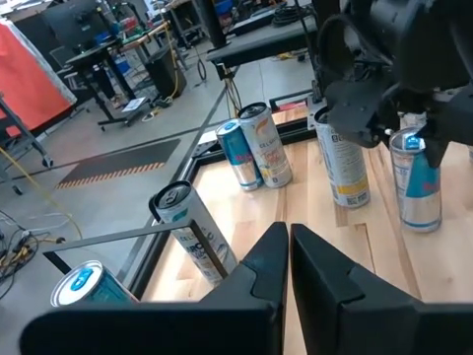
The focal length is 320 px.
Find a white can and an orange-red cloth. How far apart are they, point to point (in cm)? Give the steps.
White can: pixel (342, 156), depth ≈ 44.3 cm
Orange-red cloth: pixel (1, 68), depth ≈ 422.4 cm
Gap across the image ≈ 385.2 cm
Depth gap = 422.4 − 44.3 = 378.1 cm
Distance = √(gap across the image² + depth gap²) = √(385.2² + 378.1²) = 539.8 cm
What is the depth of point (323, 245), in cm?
8.6
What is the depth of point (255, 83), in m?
3.632
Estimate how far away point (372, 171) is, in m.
0.555
